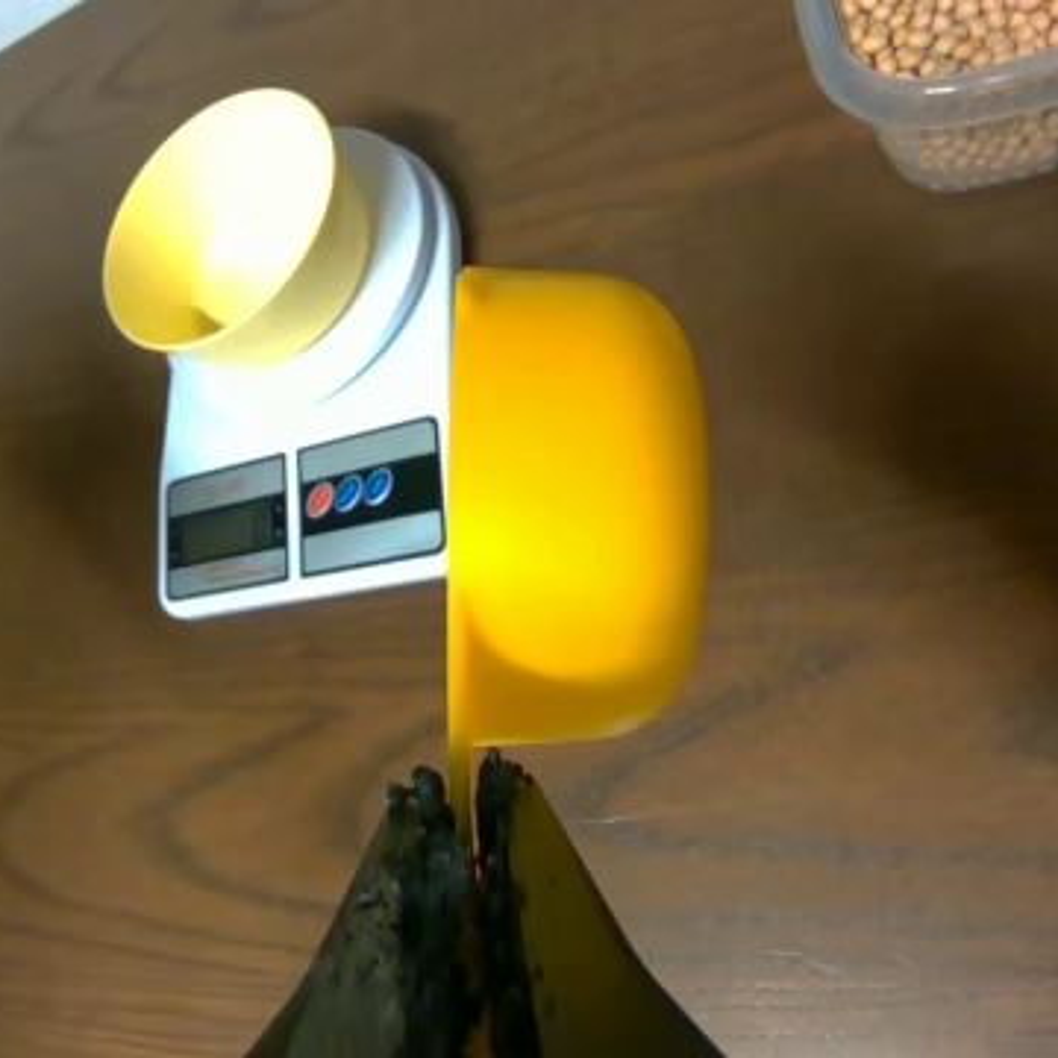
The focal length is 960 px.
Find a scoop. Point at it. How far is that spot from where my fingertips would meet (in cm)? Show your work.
Where the fingertips would meet: pixel (437, 875), depth ≈ 9.5 cm
Scoop: pixel (577, 401), depth ≈ 9.8 cm
Forward = object depth − fingertip depth = 9.8 − 9.5 = 0.3 cm
Right of the fingertips ≈ 1.4 cm
Down from the fingertips ≈ -4.7 cm
Distance = √(forward² + right² + down²) = √(0.3² + 1.4² + (-4.7)²) = 4.9 cm
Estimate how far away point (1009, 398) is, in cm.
29.6
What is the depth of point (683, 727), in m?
0.31
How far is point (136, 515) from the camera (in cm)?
47.4
